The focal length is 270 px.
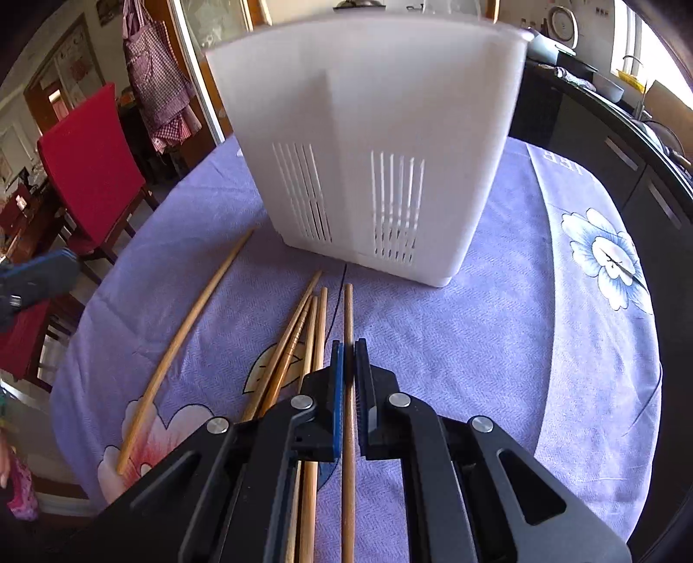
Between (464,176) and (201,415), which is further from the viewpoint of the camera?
(201,415)

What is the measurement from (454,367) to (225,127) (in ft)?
4.38

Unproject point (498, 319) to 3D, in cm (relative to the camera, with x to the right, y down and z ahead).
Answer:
(10.2, 2.2, 15.5)

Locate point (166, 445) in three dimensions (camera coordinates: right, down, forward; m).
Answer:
(-0.121, 0.109, 0.127)

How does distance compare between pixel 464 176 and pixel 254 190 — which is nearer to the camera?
pixel 464 176

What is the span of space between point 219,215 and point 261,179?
4.67 inches

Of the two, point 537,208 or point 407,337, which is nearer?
point 407,337

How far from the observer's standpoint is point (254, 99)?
0.10m

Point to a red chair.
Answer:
(95, 173)

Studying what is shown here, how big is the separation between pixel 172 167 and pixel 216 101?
1.15m

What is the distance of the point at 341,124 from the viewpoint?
9.6cm

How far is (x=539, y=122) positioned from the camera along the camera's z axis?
0.62m

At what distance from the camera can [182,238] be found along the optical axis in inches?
9.05

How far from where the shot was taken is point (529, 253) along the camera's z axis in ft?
0.59

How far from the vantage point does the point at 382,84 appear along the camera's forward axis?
0.07m

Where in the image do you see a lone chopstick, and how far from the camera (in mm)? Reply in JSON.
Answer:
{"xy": [182, 333], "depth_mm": 171}

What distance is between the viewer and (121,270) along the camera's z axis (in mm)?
221

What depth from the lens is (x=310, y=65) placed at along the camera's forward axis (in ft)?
0.24

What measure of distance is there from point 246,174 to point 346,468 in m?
0.30
